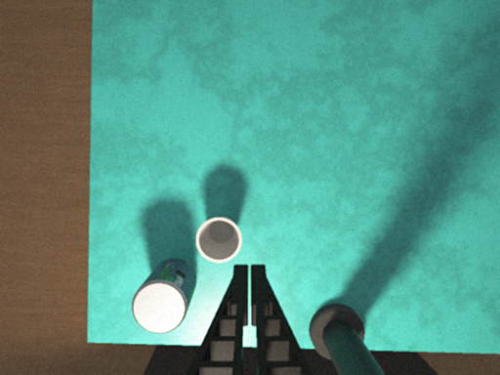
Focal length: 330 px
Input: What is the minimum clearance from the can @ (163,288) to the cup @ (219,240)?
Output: about 1.7 inches
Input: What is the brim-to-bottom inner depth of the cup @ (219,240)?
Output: about 2.6 inches
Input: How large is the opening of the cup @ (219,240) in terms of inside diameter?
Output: about 2.3 inches
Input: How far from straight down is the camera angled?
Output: about 4 degrees
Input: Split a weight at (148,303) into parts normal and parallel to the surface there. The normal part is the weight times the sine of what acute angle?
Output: about 90 degrees
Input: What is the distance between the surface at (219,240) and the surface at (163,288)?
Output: about 5.1 inches
